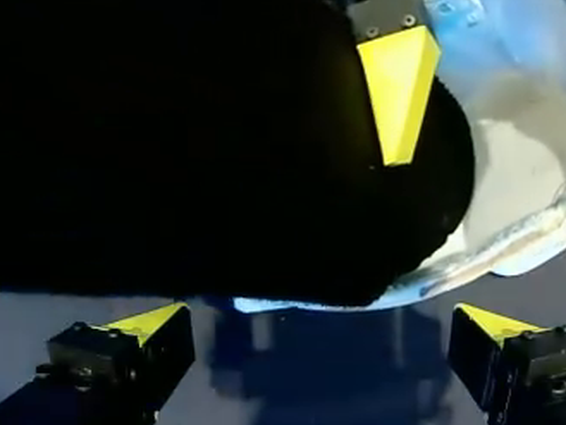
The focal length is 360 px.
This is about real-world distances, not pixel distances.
[request] How far apart, point to point, are the spot at (286, 317) and the spot at (26, 320)?
[reply] Roughly 0.204 metres.
[request] How far is the spot at (501, 391) located from the spot at (202, 406)?
[reply] Roughly 0.182 metres.
[request] Tell me the distance from the viewpoint to the spot at (477, 374).
[reply] Roughly 0.079 metres.
[request] Along the viewing direction, how far away is the spot at (286, 317)?
[reply] Roughly 0.198 metres.
[request] Ranking the spot at (202, 406) and the spot at (501, 391) by distance from the camera, which comes out farther?
[reply] The spot at (202, 406).
[request] I'd like to know which is nearer the camera: the spot at (26, 320) or the spot at (391, 45).
[reply] The spot at (391, 45).
[request] So how far away from us is the spot at (203, 317) in this picture?
[reply] Roughly 0.203 metres.
[request] how far away is the spot at (203, 317) from the spot at (391, 45)
[reply] Roughly 0.175 metres.
